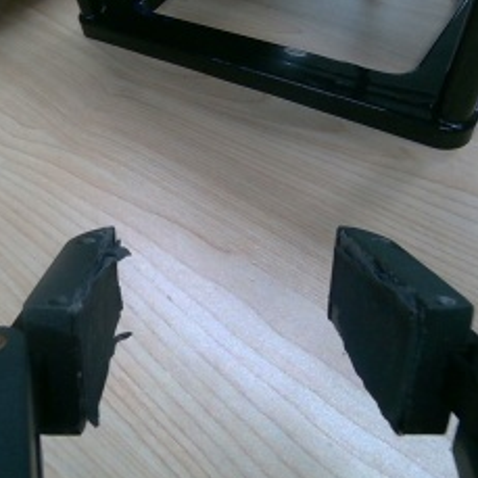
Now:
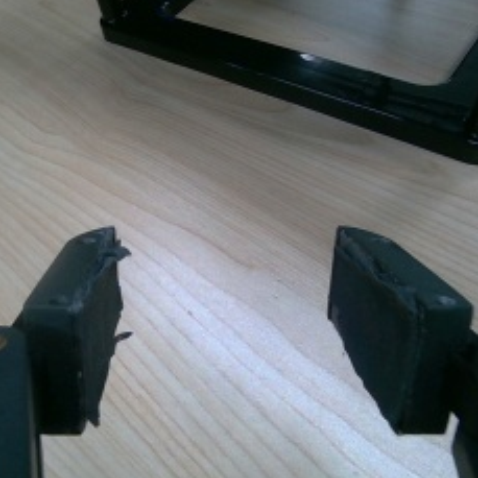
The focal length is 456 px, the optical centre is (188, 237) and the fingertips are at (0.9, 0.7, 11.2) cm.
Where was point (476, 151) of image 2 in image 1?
[444, 136]
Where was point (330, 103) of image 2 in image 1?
[306, 93]
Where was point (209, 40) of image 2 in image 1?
[187, 34]
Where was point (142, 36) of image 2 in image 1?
[122, 32]
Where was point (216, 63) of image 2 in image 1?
[194, 57]
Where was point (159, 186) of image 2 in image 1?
[138, 177]
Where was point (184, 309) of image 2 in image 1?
[164, 294]
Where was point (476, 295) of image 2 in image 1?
[443, 272]
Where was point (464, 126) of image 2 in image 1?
[431, 112]
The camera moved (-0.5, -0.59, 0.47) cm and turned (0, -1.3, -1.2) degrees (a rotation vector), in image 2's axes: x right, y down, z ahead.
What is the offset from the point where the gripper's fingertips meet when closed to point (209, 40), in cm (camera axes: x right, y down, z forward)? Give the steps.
In image 1: (187, 34)
Lens distortion: small
Without the rotation = (187, 34) rotated by (0, 1.3, 1.2) degrees = (202, 34)
Disparity in x = 202 - 209 = -7 px, too small to triangulate
Depth ~ 28.7 cm
Right of the camera = (x - centre x) * depth / focal length = (209 - 188) * 28.7 / 456 = 1.3 cm
Down from the camera = (y - centre y) * depth / focal length = (40 - 237) * 28.7 / 456 = -12.4 cm
From the fingertips = (right, down, depth) - fingertips = (1.3, -12.4, 28.7) - (0.9, 0.7, 11.2) = (0.4, -13.1, 17.5) cm
Would the fingertips close on that exact spot? no
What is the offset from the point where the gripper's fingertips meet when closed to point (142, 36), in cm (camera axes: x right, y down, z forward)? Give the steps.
In image 1: (122, 32)
Lens distortion: small
Without the rotation = (122, 32) rotated by (0, 1.3, 1.2) degrees = (137, 31)
Disparity in x = 137 - 142 = -5 px, too small to triangulate
Depth ~ 30.5 cm
Right of the camera = (x - centre x) * depth / focal length = (142 - 188) * 30.5 / 456 = -3.1 cm
Down from the camera = (y - centre y) * depth / focal length = (36 - 237) * 30.5 / 456 = -13.4 cm
From the fingertips = (right, down, depth) - fingertips = (-3.1, -13.4, 30.5) - (0.9, 0.7, 11.2) = (-4.0, -14.1, 19.3) cm
Would the fingertips close on that exact spot? no
